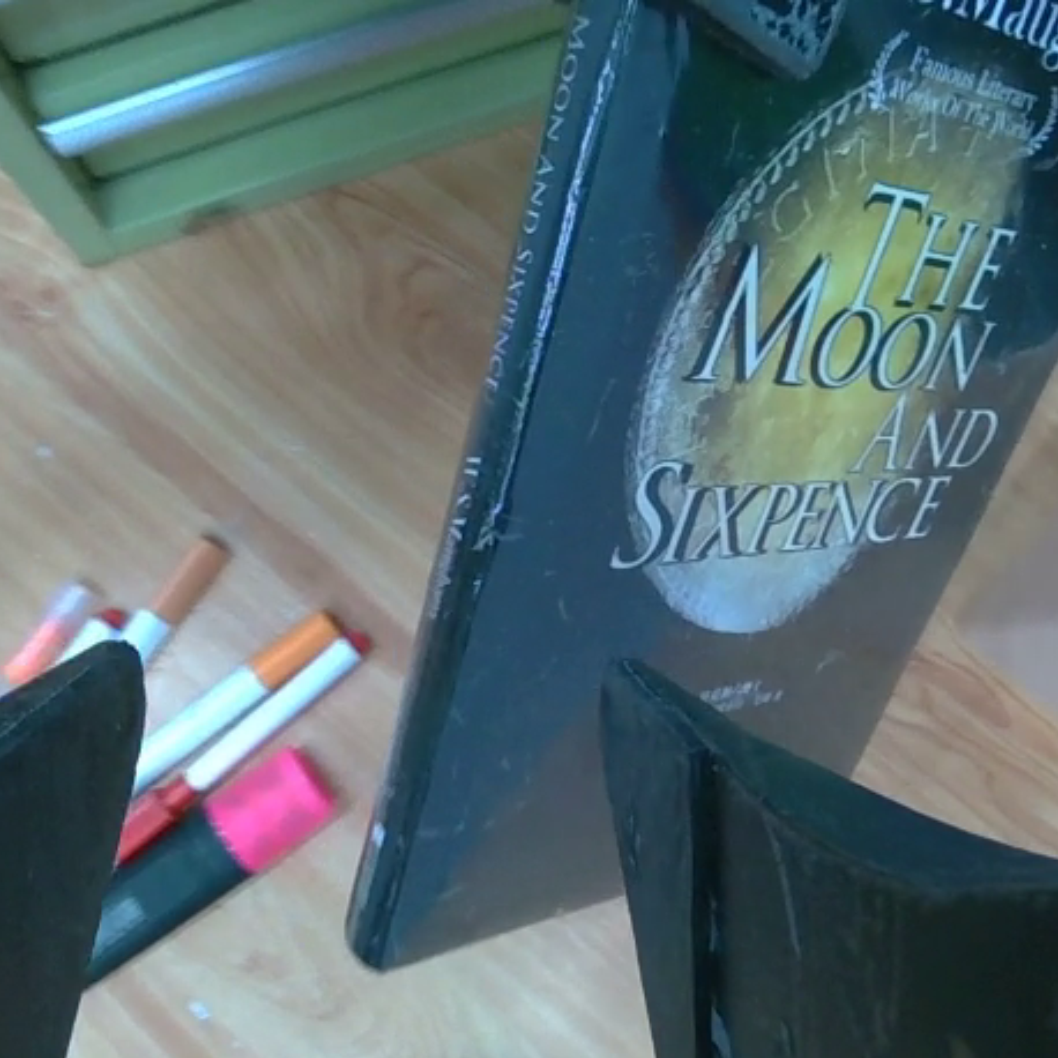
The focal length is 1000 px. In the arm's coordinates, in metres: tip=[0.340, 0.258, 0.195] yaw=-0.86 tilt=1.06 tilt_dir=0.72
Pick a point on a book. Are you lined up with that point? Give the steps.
Book: pixel (842, 174)
Spot straight below the gripper: (403, 704)
Gap right in the image ≈ 0.074 m
Gap up in the image ≈ 0.076 m
Image right, in the arm's axes = (cos(yaw), sin(yaw)) = (cos(-0.86), sin(-0.86)) = (0.652, -0.758)
Image up, in the arm's axes = (-sin(yaw), cos(yaw)) = (0.758, 0.652)
Move = gap right * image right + gap up * image up = 0.074 * (0.652, -0.758) + 0.076 * (0.758, 0.652) = (0.106, -0.007) m
Target = tip + move = (0.340, 0.258) + (0.106, -0.007) = (0.446, 0.251) m
Distance to move = sqrt(0.106^2 + (-0.007)^2) = 0.106 m
Lined up (within 0.02 m)? 0.106 >= 0.02, so no
